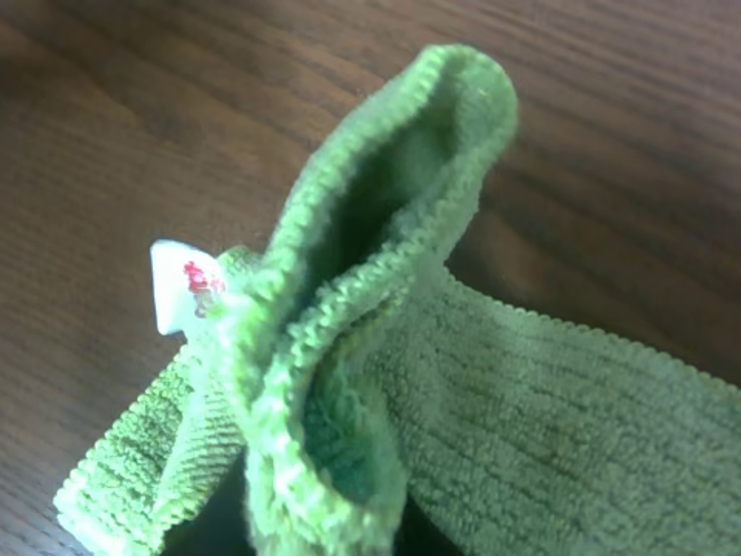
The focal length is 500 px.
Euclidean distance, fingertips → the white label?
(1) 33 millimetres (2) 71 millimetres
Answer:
2
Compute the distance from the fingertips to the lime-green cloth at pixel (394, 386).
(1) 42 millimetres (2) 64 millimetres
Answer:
1
